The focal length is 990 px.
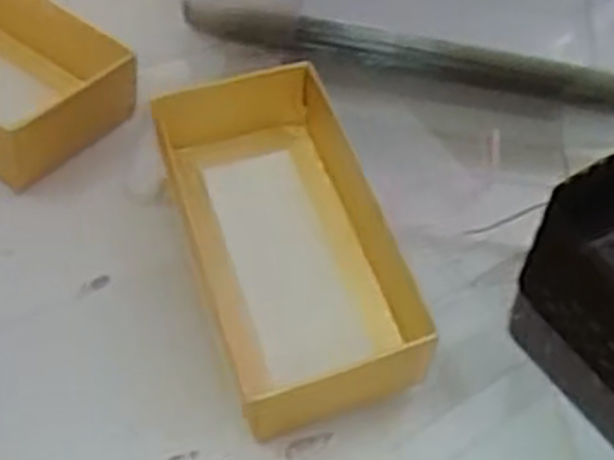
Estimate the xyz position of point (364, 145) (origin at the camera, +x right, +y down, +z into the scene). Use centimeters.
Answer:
(2.2, -3.3, 38.0)

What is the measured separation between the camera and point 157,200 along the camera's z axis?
35.7cm

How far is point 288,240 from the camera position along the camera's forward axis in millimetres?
378

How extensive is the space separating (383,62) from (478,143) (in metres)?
0.051

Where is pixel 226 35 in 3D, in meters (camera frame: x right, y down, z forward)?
(-0.032, -0.079, 0.403)

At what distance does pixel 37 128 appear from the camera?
1.076ft

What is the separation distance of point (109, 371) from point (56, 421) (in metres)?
0.021

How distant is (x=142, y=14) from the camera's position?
0.421 meters

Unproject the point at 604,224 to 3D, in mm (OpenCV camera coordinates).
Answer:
(92, -1, 298)

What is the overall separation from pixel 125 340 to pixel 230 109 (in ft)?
0.276

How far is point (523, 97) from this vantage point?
399 millimetres

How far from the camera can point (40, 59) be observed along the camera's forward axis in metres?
0.395

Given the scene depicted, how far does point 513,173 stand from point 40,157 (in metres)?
0.170

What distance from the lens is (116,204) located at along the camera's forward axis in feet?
1.153

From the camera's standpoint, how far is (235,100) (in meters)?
0.343

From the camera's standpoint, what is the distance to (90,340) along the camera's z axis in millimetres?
321
